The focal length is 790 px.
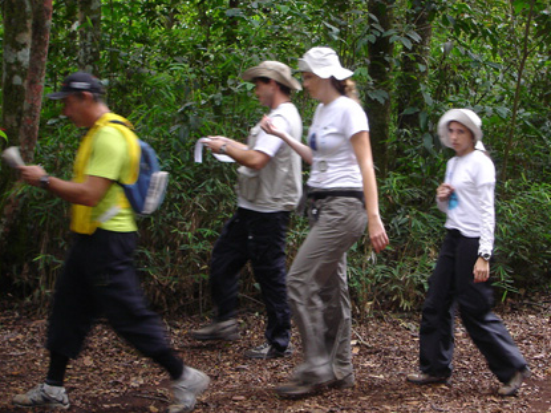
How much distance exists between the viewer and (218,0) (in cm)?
750

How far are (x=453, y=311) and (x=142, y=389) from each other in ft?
6.85

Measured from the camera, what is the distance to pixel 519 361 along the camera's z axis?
497 cm

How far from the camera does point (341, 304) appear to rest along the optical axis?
499cm

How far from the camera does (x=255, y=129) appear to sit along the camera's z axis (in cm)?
547

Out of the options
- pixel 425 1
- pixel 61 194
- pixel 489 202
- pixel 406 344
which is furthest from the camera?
pixel 425 1

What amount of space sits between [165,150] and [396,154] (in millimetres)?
2562

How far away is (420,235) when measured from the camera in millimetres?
7448

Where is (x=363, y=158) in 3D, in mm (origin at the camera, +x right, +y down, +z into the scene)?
(507, -276, 4561)

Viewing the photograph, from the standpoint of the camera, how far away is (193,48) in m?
7.66

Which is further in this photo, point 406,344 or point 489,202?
point 406,344

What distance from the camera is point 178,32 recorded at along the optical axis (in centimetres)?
857

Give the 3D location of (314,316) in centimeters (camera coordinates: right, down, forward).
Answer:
(23, 65, 474)

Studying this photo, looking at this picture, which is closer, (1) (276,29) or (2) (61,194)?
(2) (61,194)

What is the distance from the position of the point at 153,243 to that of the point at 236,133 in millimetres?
1292

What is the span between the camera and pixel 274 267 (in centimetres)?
570

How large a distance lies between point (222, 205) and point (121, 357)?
5.42 ft

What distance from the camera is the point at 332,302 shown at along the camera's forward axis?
497 centimetres

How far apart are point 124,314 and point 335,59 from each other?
193 cm

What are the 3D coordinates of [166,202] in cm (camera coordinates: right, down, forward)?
(-94, -4, 689)

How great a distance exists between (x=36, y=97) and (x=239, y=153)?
8.49 feet

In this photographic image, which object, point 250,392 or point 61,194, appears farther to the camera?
point 250,392

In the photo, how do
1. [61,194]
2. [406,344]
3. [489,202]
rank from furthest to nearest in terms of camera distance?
[406,344], [489,202], [61,194]
